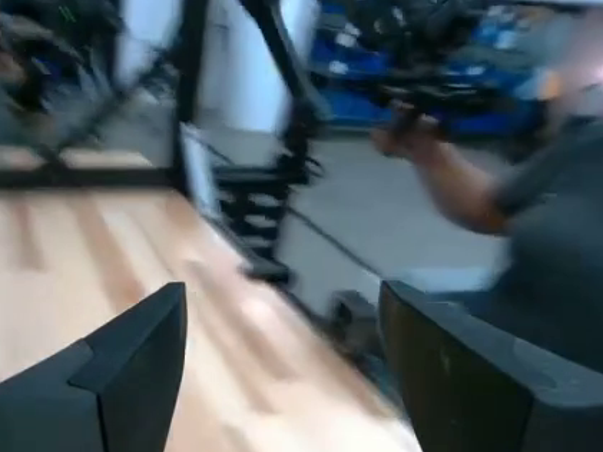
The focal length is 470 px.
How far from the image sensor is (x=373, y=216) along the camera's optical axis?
11.523 ft

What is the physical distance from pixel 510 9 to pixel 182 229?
558.1cm

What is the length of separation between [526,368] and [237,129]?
4994mm

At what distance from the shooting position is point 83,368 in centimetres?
6.2

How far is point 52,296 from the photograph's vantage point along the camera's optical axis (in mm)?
427

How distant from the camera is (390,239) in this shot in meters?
3.170

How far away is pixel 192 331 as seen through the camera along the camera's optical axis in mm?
434

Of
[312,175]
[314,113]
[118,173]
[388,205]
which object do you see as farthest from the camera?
[388,205]

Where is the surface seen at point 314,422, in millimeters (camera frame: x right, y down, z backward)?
(9, 155, -370)

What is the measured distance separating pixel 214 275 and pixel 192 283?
0.034 meters

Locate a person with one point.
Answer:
[602, 246]

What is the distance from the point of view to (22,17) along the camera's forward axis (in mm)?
379

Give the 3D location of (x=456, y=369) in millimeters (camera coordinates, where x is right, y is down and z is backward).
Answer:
(25, 24, -80)

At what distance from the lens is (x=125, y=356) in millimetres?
66

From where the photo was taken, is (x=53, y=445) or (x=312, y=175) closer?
(x=53, y=445)

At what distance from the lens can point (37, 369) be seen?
6.1cm

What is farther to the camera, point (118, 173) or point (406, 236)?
point (406, 236)

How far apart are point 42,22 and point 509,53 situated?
5.655m
